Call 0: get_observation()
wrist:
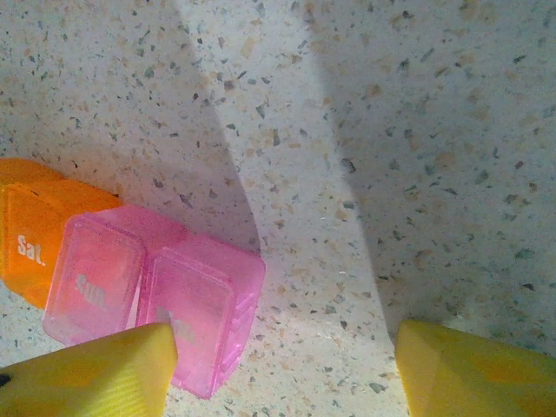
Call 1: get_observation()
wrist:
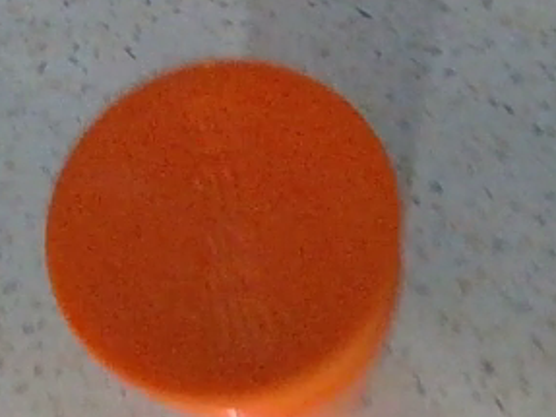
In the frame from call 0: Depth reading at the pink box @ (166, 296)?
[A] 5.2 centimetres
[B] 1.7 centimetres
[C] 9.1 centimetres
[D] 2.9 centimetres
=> C
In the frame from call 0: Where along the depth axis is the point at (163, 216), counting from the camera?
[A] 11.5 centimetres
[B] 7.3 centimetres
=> A
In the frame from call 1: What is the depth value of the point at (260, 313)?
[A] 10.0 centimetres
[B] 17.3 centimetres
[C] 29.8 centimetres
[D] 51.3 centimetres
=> A
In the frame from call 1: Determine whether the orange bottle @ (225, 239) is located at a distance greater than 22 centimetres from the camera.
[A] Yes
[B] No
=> B
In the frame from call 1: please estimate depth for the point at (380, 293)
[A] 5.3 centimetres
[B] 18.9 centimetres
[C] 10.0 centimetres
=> C
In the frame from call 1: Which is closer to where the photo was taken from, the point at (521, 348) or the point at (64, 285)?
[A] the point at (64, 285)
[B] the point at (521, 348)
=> A
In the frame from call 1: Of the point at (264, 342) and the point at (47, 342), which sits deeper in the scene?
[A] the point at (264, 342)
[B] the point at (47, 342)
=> B
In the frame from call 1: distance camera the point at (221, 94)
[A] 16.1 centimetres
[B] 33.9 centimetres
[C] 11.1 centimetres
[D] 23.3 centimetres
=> C
